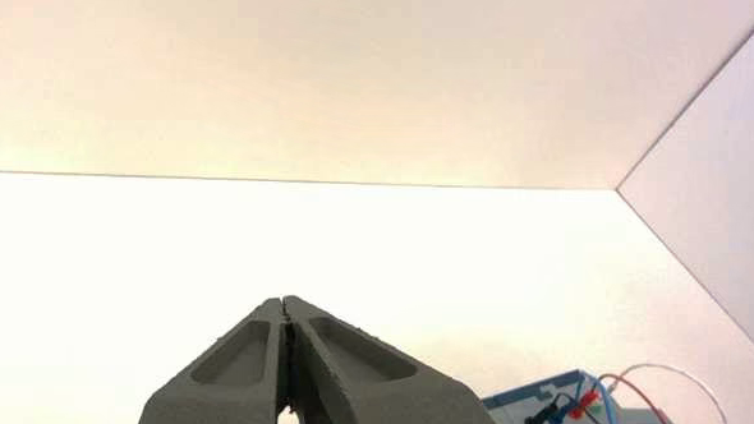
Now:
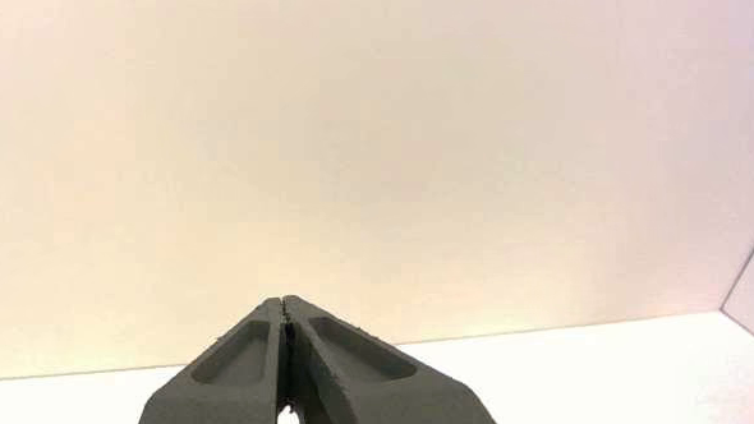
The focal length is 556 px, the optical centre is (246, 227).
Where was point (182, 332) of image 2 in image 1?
[105, 142]
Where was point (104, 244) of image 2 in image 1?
[24, 29]
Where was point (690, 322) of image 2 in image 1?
[586, 198]
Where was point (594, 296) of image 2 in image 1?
[511, 162]
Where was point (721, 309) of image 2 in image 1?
[616, 190]
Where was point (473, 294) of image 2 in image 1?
[401, 142]
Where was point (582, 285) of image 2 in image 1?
[502, 149]
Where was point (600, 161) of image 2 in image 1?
[550, 21]
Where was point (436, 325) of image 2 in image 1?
[361, 169]
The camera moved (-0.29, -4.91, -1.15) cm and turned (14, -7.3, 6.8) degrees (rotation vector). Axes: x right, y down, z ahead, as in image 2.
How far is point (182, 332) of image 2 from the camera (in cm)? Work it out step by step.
In image 1: (105, 142)
Lens distortion: small
Corrected for the turn = (105, 142) rotated by (-14, 7.3, -6.8) degrees = (178, 292)
Disparity in y = 292 - 332 = -40 px
Pixels from centre = 292 - 227 = 65 px
Depth = (focal length · move down - pixels from centre · move ahead) / disparity = (556 · (-4.91) - 65 · (-1.15)) / (-40) = (-2729.96 - (-74.75)) / (-40) = -2655.21 / (-40) = 66.4 cm
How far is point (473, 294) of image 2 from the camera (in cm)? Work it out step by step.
In image 1: (401, 142)
Lens distortion: small
Corrected for the turn = (401, 142) rotated by (-14, 7.3, -6.8) degrees = (475, 255)
Disparity in y = 255 - 294 = -39 px
Pixels from centre = 255 - 227 = 28 px
Depth = (focal length · move down - pixels from centre · move ahead) / disparity = (556 · (-4.91) - 28 · (-1.15)) / (-39) = (-2729.96 - (-32.2)) / (-39) = -2697.76 / (-39) = 69.2 cm
